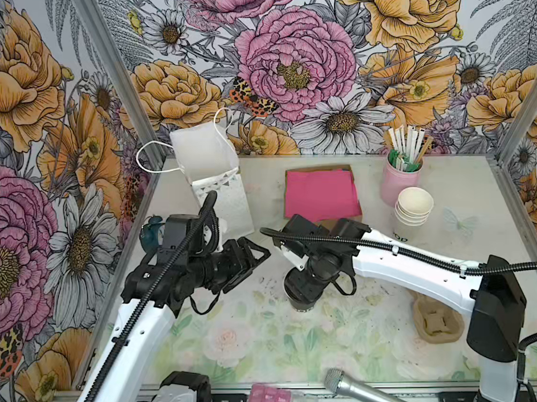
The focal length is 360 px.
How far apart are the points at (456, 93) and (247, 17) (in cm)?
63.8
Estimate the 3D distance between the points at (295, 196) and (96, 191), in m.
0.524
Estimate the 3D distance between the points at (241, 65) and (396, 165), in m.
0.510
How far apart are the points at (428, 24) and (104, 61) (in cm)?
84.9
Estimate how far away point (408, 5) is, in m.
0.897
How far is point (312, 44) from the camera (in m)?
0.969
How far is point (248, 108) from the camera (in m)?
1.123
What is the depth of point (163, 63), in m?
1.009
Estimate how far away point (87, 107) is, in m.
0.890
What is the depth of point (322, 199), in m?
1.067
